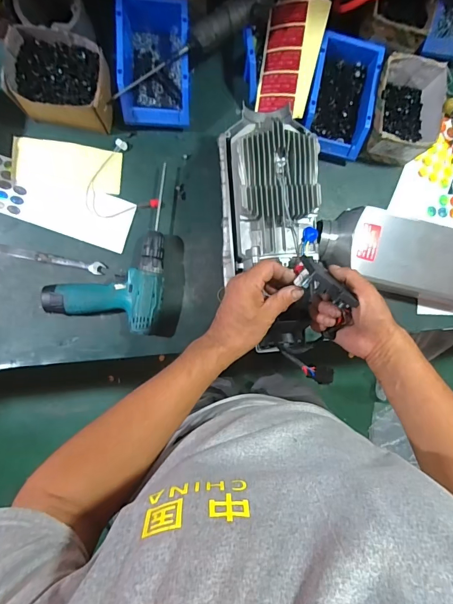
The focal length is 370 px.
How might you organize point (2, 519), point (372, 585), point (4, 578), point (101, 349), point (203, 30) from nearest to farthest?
1. point (372, 585)
2. point (4, 578)
3. point (2, 519)
4. point (203, 30)
5. point (101, 349)

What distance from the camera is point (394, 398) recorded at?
437 mm

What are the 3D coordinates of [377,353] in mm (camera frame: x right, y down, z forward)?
(198, 68, 464)

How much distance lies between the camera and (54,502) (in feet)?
1.018

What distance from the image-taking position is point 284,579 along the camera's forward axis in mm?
179

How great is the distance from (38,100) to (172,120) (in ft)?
0.692

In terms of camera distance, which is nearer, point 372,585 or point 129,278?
point 372,585

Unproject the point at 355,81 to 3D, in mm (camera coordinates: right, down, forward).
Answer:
(241, -409, 701)

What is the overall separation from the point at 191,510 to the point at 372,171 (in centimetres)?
72.7

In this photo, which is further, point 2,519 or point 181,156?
point 181,156

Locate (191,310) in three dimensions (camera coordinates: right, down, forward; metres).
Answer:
(-0.066, 0.018, 0.709)

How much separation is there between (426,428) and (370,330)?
135 millimetres

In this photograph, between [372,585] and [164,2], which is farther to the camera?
[164,2]

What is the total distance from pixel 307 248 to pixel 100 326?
40.8cm

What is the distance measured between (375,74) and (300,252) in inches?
15.17

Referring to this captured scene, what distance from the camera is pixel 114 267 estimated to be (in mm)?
705

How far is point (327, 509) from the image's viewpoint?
229mm

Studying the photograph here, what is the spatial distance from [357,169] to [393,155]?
0.072m

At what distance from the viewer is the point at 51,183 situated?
69.9 centimetres

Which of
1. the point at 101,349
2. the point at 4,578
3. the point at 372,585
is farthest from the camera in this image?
the point at 101,349

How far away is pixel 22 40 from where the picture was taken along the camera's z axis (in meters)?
0.629

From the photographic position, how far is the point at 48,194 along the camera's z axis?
0.696 meters

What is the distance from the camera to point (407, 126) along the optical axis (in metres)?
0.715
